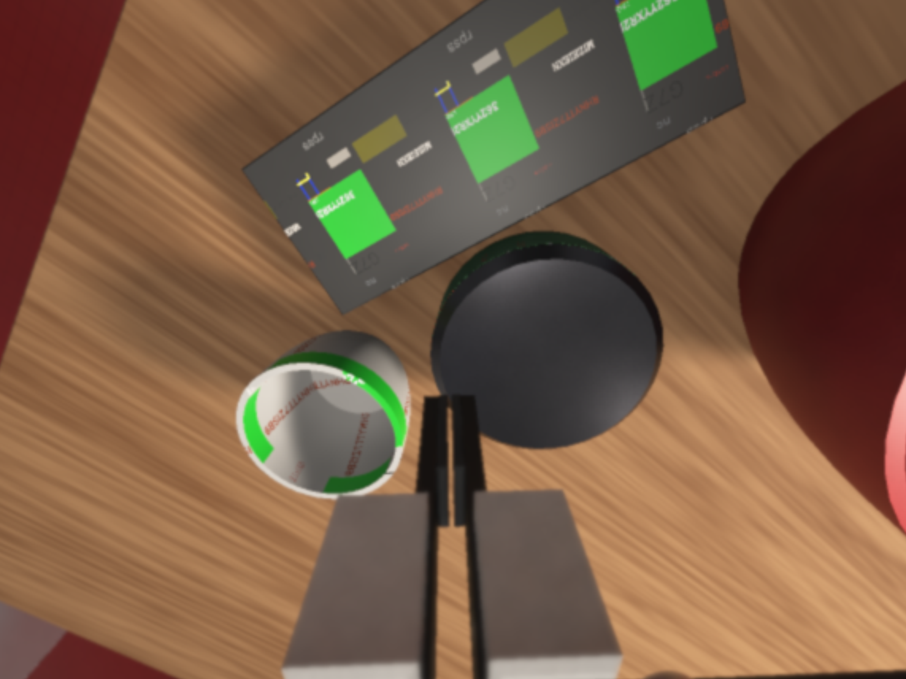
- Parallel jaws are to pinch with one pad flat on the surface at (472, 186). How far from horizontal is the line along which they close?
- 90°
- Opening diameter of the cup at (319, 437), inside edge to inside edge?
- 5.7 cm
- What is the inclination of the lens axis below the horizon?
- 65°
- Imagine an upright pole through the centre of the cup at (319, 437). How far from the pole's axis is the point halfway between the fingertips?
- 6.0 cm
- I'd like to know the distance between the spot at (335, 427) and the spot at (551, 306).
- 11.7 cm
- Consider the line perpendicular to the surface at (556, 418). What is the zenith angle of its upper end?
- 0°
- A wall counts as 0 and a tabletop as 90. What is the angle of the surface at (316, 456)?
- 5°
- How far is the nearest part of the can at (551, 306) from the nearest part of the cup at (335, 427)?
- 1.3 cm
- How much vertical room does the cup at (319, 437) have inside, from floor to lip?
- 4.4 cm
